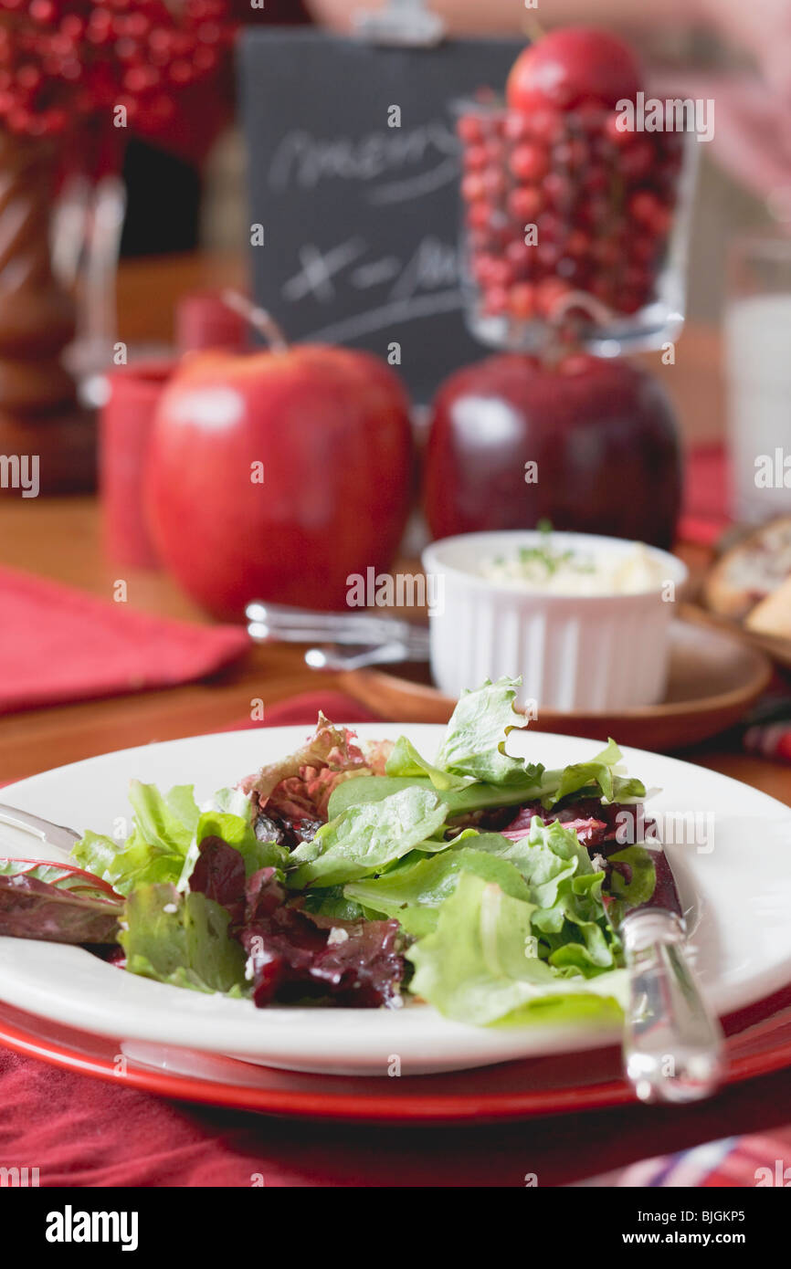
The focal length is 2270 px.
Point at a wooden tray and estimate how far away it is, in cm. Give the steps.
Location: (666, 726)
Edge pixels: (361, 703), (768, 680)
Size in pixels = √((768 - 361)² + (703 - 680)²) = 408 px
Real size ≈ 13.7 cm
Distance = focal length × real size / size in pixels = 2270 × 13.7 / 408 = 76.2 cm
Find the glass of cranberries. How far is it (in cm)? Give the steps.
Location: (572, 226)
Edge pixels: (490, 99), (645, 348)
Size in pixels = √((645 - 490)² + (348 - 99)²) = 293 px
Real size ≈ 11.8 cm
Distance = focal length × real size / size in pixels = 2270 × 11.8 / 293 = 91.4 cm
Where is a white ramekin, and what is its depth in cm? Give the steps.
Location: (547, 628)
Edge pixels: (438, 605), (667, 654)
Size in pixels = √((667 - 438)² + (654 - 605)²) = 234 px
Real size ≈ 8.0 cm
Distance = focal length × real size / size in pixels = 2270 × 8.0 / 234 = 77.6 cm
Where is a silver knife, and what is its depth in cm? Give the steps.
Location: (666, 1002)
Edge pixels: (645, 843), (678, 1102)
Size in pixels = √((678 - 645)² + (1102 - 843)²) = 261 px
Real size ≈ 6.0 cm
Distance = focal length × real size / size in pixels = 2270 × 6.0 / 261 = 52.2 cm
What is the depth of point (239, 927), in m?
0.574
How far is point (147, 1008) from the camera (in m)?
0.542
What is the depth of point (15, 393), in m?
1.076
